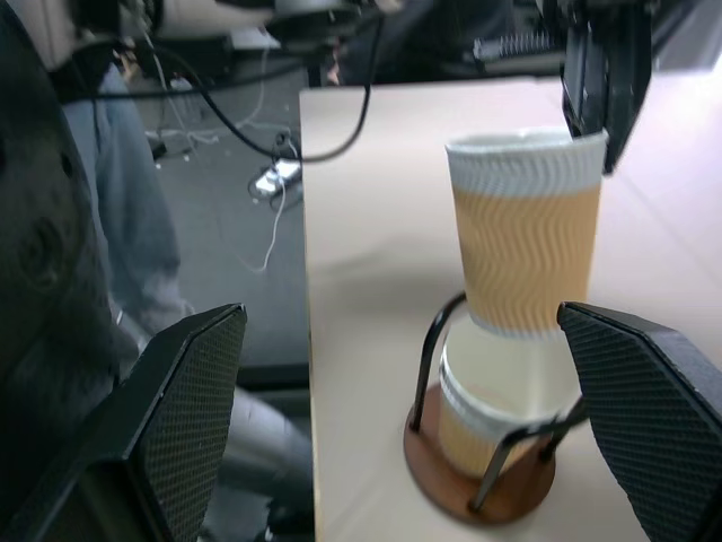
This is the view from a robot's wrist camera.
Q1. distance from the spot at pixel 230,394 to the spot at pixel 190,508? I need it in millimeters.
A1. 27

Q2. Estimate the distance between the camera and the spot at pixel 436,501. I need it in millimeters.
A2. 283

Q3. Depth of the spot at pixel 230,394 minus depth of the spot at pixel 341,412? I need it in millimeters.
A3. -235

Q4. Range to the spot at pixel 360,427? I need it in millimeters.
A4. 321

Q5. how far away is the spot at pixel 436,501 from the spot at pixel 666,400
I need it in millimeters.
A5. 248

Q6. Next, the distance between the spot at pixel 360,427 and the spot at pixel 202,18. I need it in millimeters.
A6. 311

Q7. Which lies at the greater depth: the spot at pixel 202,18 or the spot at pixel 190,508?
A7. spot at pixel 202,18

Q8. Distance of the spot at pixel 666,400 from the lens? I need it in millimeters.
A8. 69

